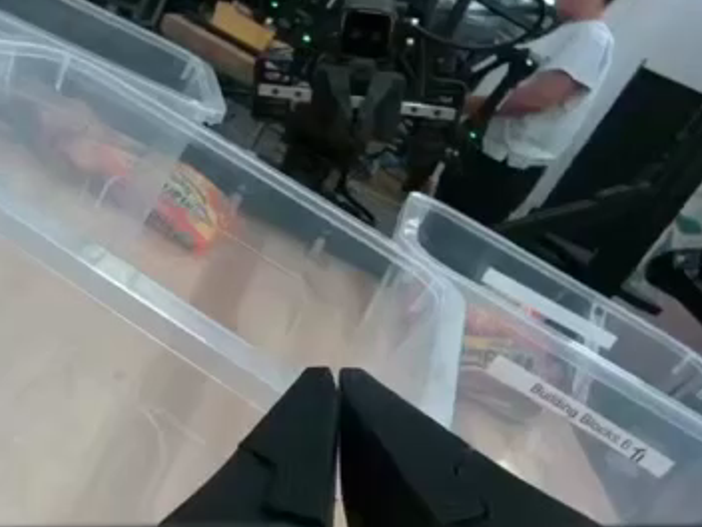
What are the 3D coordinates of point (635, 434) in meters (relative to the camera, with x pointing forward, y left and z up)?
(0.365, -0.152, -0.093)

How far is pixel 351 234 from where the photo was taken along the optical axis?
34.3 cm

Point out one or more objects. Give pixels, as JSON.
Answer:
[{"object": "white shirt", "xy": [583, 54]}]

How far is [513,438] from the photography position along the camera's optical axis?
1.264 feet

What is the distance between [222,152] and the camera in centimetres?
36.1

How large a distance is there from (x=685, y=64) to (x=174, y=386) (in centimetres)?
531.7

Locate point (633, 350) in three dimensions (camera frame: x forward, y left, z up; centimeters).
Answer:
(52.3, -21.5, -6.8)

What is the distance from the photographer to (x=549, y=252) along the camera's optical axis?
0.816 metres

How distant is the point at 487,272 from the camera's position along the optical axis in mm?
523

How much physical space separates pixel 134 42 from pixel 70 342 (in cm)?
40.2

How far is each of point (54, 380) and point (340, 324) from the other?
6.89 inches

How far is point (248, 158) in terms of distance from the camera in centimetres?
35.6

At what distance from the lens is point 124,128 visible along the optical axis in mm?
372

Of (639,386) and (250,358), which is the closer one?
(250,358)

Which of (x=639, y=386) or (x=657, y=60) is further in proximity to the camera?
(x=657, y=60)

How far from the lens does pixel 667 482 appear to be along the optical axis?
0.370 meters

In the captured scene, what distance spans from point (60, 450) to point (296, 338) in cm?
16.4

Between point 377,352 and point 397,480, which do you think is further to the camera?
point 377,352
